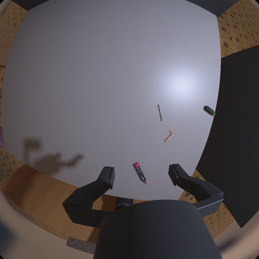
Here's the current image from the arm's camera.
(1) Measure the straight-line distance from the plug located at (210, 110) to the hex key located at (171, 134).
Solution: ~172 mm.
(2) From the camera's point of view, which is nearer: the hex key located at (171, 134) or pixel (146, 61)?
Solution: Pixel (146, 61).
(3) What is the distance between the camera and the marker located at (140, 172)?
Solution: ~381 mm.
